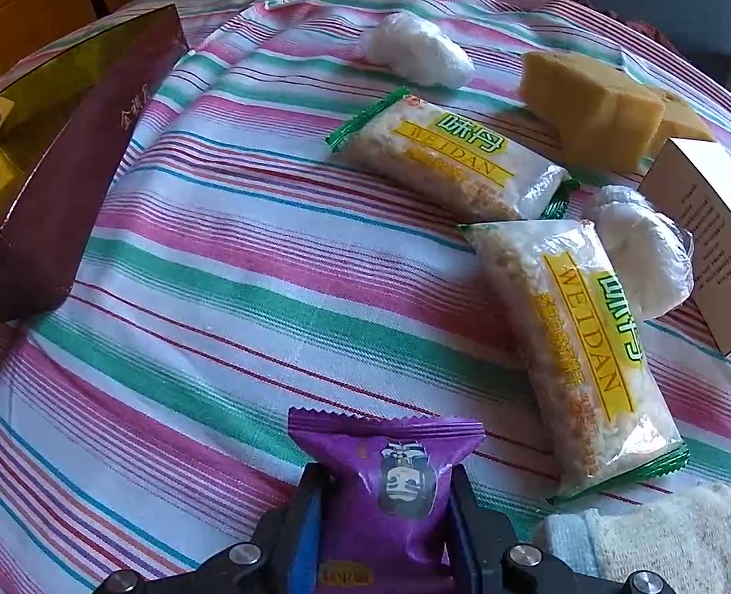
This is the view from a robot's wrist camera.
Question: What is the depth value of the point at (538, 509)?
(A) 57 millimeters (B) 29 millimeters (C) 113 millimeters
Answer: (C) 113 millimeters

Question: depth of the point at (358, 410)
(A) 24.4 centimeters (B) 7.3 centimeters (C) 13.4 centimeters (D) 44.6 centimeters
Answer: (C) 13.4 centimeters

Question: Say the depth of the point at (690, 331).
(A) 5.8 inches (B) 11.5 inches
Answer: (A) 5.8 inches

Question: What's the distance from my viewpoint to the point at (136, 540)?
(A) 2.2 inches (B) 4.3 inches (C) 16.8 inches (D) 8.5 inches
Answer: (B) 4.3 inches

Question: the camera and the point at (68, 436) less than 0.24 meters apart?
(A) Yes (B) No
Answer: (A) Yes

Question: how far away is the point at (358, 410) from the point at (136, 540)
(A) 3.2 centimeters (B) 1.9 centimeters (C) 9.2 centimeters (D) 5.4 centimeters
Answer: (C) 9.2 centimeters

